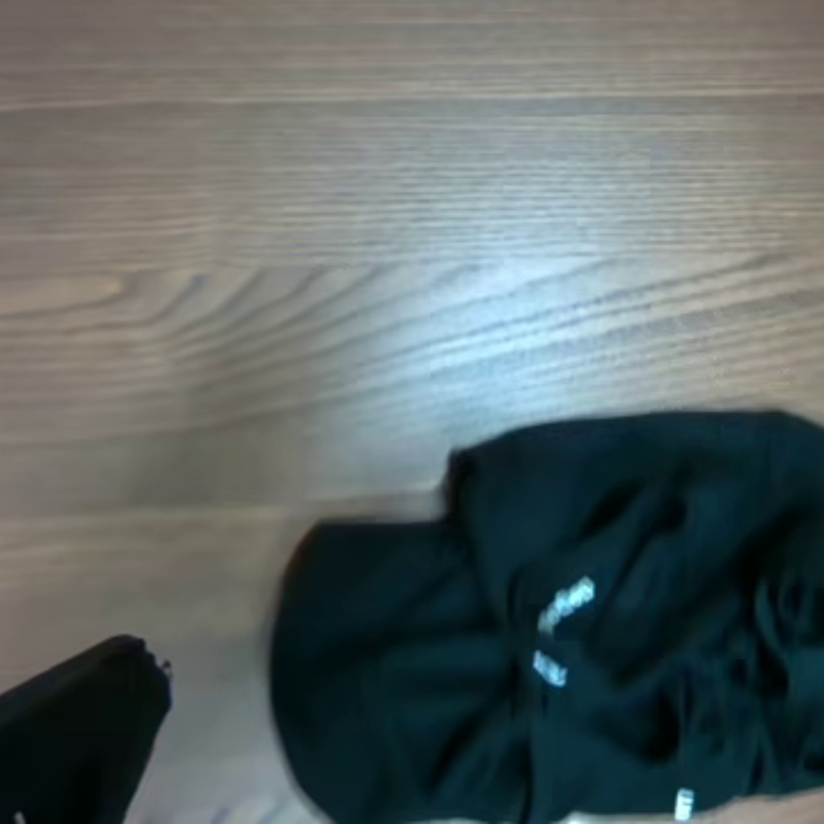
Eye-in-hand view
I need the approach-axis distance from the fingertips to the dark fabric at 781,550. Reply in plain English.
Along the gripper's pointing direction, the dark fabric at 781,550 lies ahead of the fingertips by 25.3 cm.
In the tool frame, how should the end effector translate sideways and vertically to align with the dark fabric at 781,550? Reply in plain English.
Aligning the claw with the dark fabric at 781,550 in the gripper's own frame takes 14.7 cm right and 16.7 cm down.
